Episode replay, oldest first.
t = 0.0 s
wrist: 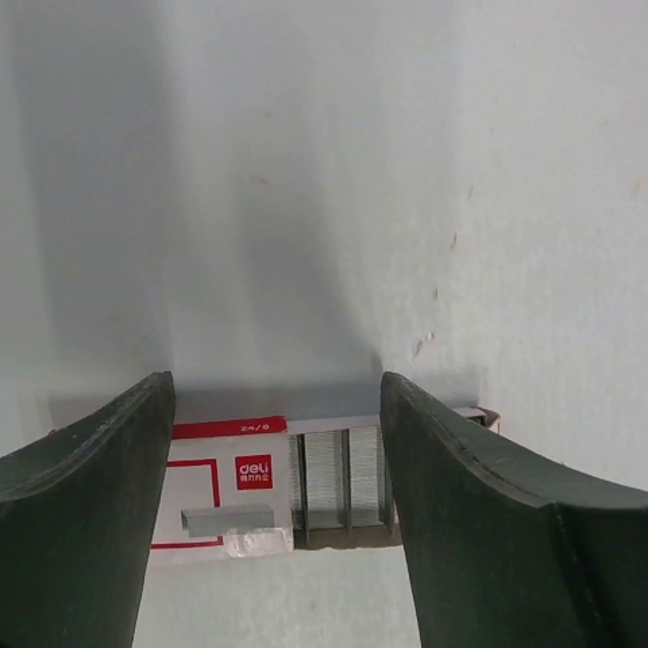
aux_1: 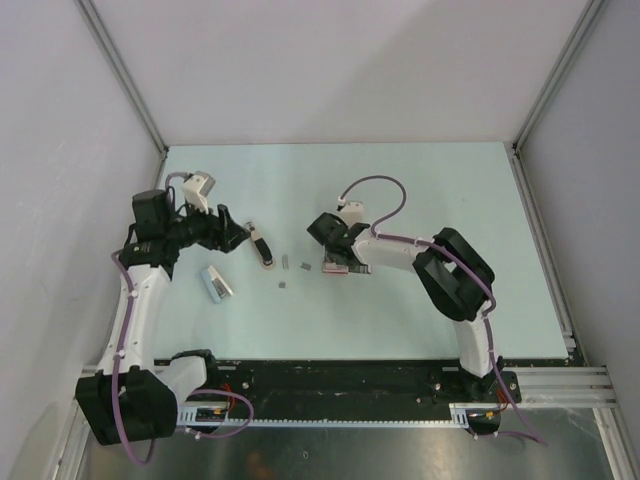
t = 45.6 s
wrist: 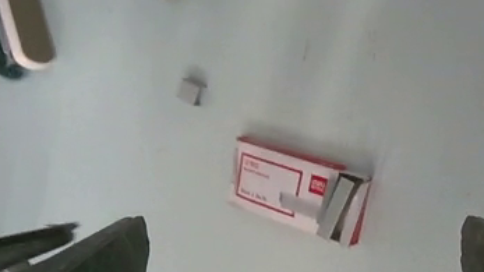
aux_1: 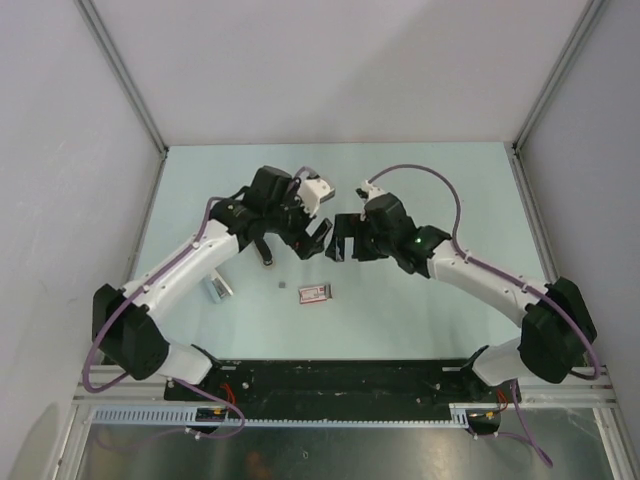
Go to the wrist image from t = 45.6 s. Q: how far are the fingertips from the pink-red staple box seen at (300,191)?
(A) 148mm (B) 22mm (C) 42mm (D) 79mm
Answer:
A
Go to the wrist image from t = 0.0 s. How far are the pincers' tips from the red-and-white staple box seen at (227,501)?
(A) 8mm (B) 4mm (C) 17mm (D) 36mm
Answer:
D
